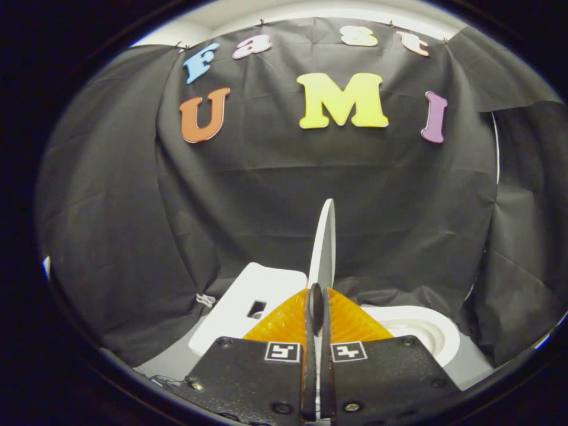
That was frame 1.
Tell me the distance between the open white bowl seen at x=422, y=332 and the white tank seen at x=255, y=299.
58.7 cm

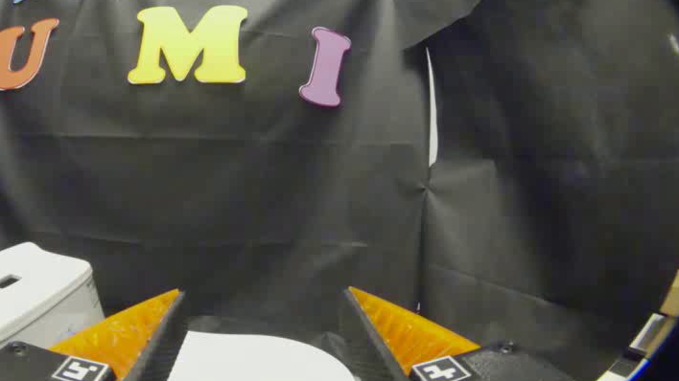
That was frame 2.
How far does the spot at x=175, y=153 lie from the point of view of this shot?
88.4 cm

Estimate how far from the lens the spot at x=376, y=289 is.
110.1 cm

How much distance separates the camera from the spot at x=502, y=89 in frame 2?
69.1 cm

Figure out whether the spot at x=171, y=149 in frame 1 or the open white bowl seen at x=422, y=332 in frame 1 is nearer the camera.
the open white bowl seen at x=422, y=332 in frame 1

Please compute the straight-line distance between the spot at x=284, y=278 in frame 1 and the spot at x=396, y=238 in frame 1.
75.6 cm

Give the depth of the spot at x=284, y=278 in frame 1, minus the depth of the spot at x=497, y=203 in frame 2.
-24.0 cm

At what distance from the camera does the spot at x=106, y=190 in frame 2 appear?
82.2 cm

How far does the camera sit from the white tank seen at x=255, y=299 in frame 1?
42.9 cm

